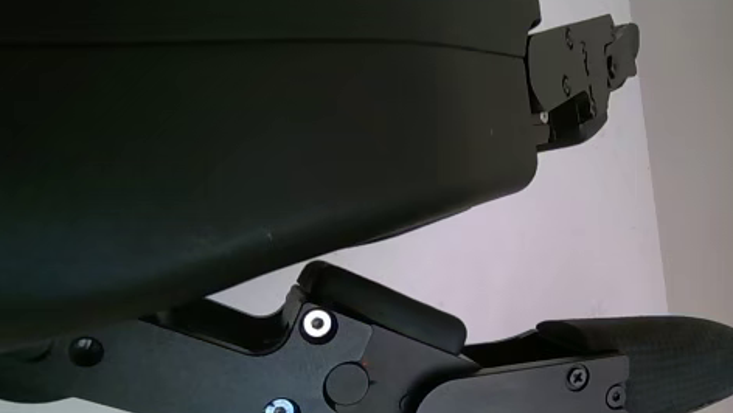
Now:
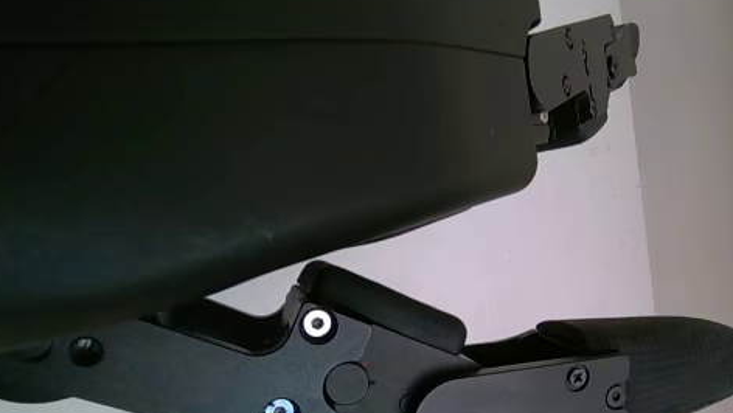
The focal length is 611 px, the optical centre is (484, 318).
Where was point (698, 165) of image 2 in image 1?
[708, 146]
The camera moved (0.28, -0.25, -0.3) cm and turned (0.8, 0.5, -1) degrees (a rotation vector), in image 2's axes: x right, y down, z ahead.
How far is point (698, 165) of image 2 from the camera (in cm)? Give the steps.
In image 1: (708, 146)
Lens distortion: small
Corrected for the turn = (708, 146) rotated by (-0.8, -0.5, 1) degrees = (704, 160)
Shift in x = 704 - 698 = 6 px, too small to triangulate
Depth ~ 33.5 cm
